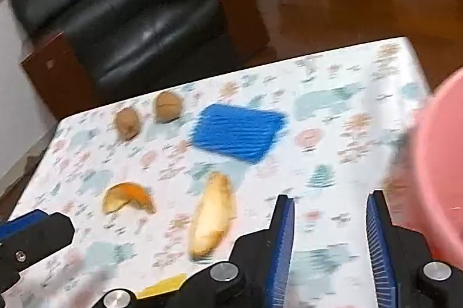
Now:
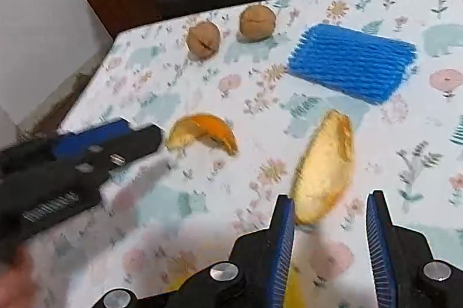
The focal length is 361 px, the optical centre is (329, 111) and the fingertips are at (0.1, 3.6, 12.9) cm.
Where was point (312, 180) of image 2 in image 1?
[204, 225]
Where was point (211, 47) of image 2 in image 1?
[135, 129]
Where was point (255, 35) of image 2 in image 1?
[167, 117]
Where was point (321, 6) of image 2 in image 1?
[216, 88]
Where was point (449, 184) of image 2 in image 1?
[304, 218]
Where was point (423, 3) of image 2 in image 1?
[295, 76]
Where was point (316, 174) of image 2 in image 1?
[207, 221]
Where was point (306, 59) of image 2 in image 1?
[204, 134]
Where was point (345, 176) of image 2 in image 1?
[228, 220]
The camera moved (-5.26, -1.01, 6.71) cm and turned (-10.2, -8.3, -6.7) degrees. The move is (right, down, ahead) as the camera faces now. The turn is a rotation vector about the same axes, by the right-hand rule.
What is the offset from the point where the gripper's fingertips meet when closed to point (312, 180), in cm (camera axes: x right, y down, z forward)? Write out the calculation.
Same point in image 1: (204, 225)
Lens distortion: too large to triangulate
Depth by eye ≈ 19.9 cm
Right of the camera = (x − centre x) × depth / focal length = (312 − 329) × 19.9 / 361 = -0.9 cm
Down from the camera = (y − centre y) × depth / focal length = (180 − 111) × 19.9 / 361 = 3.8 cm
Offset = (right, down, depth) − fingertips = (-0.9, 3.8, 19.9) − (0.1, 3.6, 12.9) = (-1.0, 0.2, 7.0) cm
Between the fingers? no
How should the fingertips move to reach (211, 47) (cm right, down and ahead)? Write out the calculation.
Same point in image 1: (135, 129)
Lens distortion: too large to triangulate
Depth by eye ≈ 32.7 cm
Right of the camera ≈ -11.2 cm
Down from the camera ≈ -6.2 cm
Offset = (right, down, depth) − fingertips = (-11.2, -6.2, 32.7) − (0.1, 3.6, 12.9) = (-11.3, -9.8, 19.8) cm
Between the fingers? no
